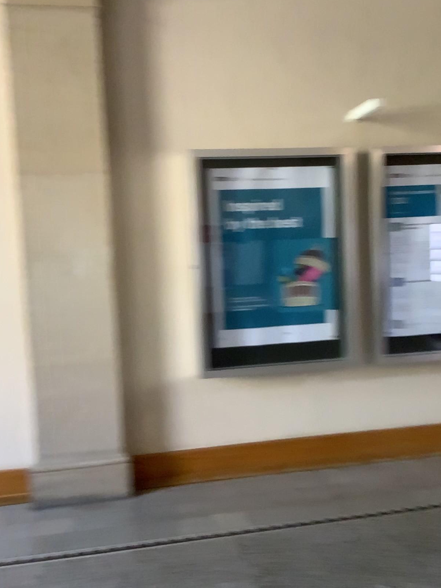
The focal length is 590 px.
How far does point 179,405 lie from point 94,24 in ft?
8.21

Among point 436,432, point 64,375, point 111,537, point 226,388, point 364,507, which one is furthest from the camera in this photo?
point 436,432

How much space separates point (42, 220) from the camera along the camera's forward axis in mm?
3625

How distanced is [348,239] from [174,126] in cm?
141

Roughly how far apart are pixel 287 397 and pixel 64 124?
2329 millimetres

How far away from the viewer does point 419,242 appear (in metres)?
4.15

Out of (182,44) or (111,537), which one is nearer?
(111,537)

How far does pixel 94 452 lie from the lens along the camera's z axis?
3.79m

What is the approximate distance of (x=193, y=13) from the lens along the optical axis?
380 centimetres

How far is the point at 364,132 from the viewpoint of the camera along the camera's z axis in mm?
4106

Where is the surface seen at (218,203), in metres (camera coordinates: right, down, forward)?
(-0.01, -0.59, 3.86)

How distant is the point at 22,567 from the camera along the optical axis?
3024 millimetres

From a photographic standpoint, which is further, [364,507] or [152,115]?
[152,115]

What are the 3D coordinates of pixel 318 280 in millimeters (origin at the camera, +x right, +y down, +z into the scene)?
(672, -89, 4052)

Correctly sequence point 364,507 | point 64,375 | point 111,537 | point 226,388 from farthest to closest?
point 226,388 > point 64,375 > point 364,507 > point 111,537

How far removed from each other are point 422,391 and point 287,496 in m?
1.37

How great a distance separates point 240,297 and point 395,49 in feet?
6.72

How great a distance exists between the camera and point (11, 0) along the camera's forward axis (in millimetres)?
3468

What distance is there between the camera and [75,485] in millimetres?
3748

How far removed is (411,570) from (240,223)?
224 cm

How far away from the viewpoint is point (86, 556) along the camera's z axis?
3.09 m

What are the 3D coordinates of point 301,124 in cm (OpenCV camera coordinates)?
(55, -116, 401)

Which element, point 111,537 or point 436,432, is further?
point 436,432
